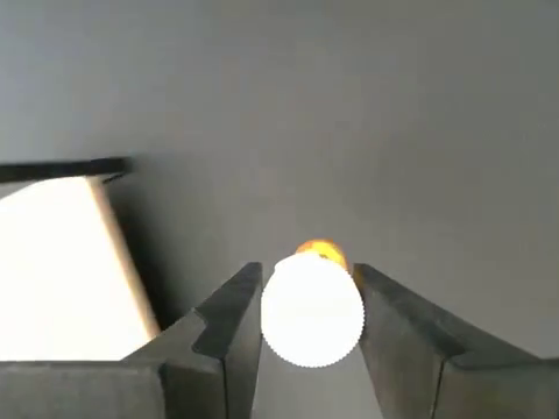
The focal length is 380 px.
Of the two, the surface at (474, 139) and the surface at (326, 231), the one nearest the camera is the surface at (474, 139).
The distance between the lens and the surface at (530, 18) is 18 centimetres.
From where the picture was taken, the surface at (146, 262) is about 28 centimetres away.
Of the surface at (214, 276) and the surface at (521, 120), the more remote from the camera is the surface at (214, 276).
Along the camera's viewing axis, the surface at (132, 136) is 26 centimetres out.
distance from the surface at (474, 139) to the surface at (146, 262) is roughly 23 centimetres
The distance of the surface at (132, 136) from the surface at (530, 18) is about 24 centimetres.
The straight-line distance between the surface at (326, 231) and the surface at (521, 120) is 12 centimetres.
